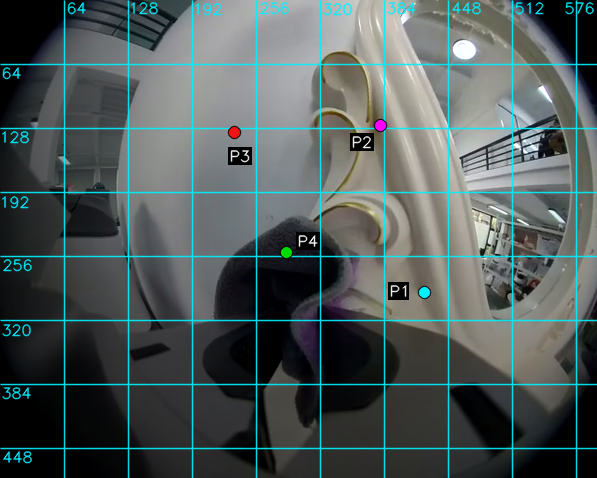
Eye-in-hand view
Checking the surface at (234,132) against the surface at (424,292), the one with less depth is the surface at (424,292).
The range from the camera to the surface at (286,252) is 0.080 meters.
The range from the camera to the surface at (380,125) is 0.075 meters.
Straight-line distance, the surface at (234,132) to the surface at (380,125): 0.185 meters.
